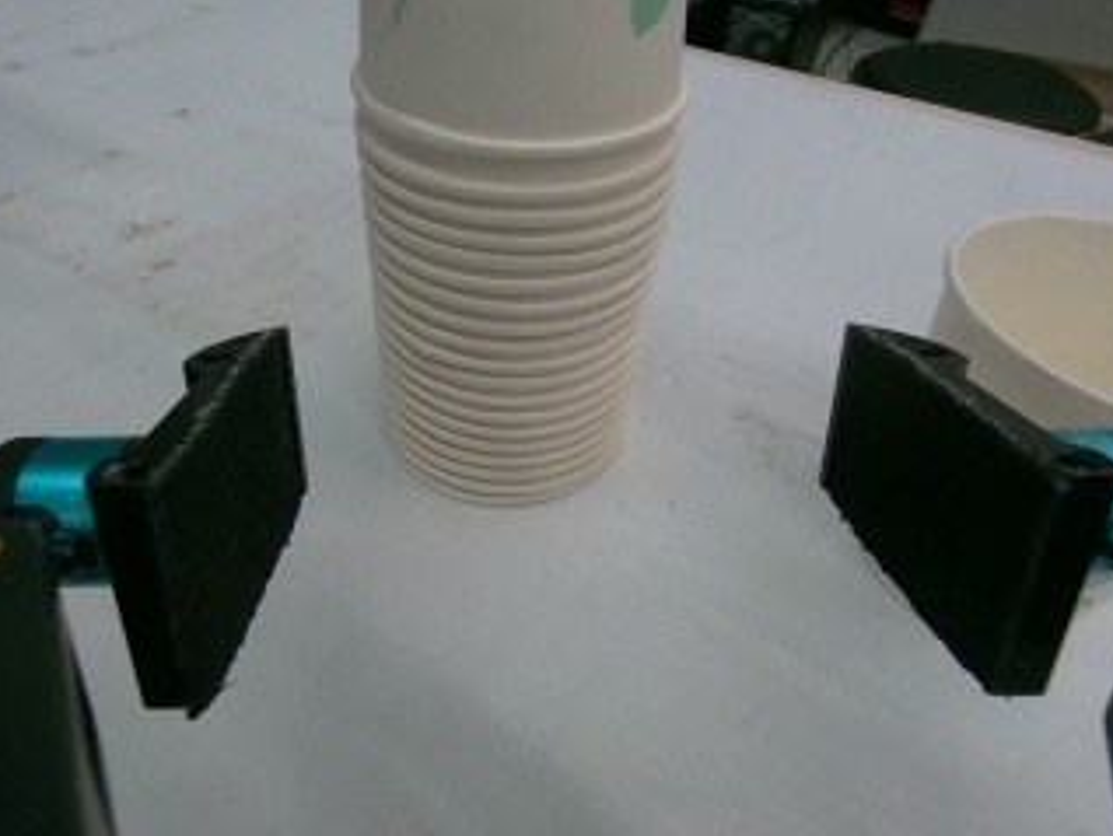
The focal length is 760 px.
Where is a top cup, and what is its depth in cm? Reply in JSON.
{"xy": [551, 71], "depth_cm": 13.2}
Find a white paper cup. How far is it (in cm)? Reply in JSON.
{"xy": [1093, 306], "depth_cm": 17.5}
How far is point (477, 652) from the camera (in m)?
0.176
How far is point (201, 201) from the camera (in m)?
0.322
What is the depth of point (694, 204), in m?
0.331
